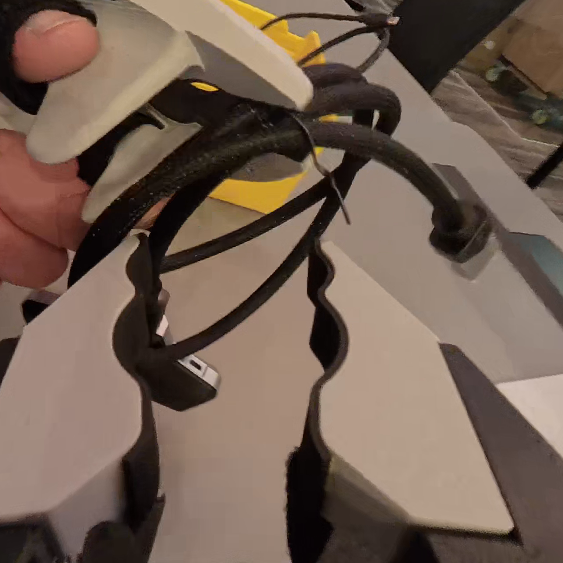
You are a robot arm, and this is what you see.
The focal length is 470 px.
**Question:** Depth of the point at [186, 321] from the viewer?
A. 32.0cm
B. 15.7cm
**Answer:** A

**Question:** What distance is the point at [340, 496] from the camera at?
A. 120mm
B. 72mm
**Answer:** B

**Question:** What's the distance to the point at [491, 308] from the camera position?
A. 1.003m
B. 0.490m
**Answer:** B

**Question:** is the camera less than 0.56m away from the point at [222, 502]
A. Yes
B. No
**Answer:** A

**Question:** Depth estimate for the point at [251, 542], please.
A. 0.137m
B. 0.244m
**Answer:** B

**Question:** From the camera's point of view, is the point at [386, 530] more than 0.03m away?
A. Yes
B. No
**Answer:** A

